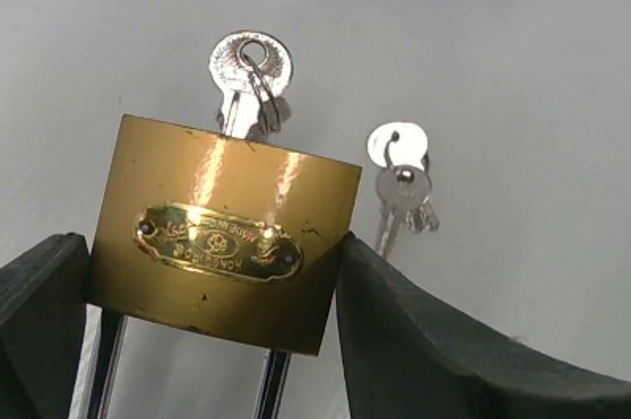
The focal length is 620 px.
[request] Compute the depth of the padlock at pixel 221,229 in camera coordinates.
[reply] Approx. 5.4in
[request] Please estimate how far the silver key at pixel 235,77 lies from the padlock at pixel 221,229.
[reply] Approx. 1.5in
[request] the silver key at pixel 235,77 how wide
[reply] Approx. 0.7in
